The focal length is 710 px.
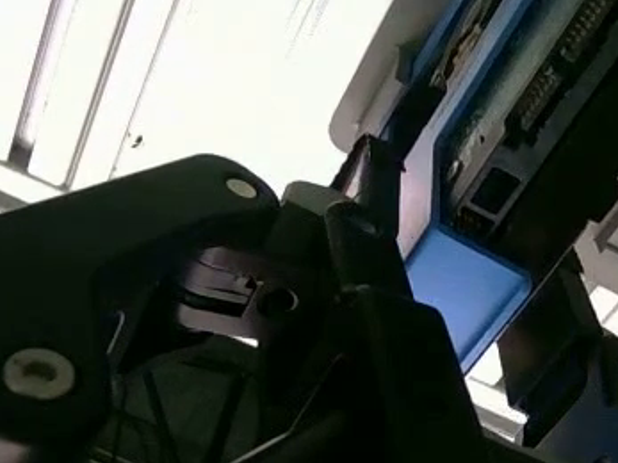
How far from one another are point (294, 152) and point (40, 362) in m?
0.231

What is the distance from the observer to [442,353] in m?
0.087

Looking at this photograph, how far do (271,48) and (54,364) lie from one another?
0.727 feet

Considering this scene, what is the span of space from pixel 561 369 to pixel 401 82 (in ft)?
0.487

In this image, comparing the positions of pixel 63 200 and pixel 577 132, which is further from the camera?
pixel 577 132

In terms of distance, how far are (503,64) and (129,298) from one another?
3.38 inches

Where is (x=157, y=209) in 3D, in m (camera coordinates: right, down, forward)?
(-0.020, -0.003, 0.097)

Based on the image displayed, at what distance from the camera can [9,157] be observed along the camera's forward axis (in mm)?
317

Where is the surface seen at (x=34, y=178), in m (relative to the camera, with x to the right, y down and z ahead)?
(-0.114, -0.022, 0.317)

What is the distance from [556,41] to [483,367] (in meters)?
0.245

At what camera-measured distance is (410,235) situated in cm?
12.8

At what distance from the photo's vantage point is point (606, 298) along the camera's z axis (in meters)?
0.302

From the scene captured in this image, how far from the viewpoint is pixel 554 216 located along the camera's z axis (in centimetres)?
11.9

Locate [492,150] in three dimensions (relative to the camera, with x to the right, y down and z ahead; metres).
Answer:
(0.031, -0.014, 0.117)

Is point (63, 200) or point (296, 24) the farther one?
point (296, 24)

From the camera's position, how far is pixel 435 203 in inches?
4.95

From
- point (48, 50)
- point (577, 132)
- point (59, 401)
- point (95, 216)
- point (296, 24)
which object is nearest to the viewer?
point (59, 401)

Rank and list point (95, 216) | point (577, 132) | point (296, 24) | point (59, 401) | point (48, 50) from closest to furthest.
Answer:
point (59, 401)
point (95, 216)
point (577, 132)
point (296, 24)
point (48, 50)

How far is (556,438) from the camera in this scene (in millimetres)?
111

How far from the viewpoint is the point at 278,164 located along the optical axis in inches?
11.73

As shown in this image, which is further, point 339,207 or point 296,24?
point 296,24

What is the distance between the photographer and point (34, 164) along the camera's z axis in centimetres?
31.5
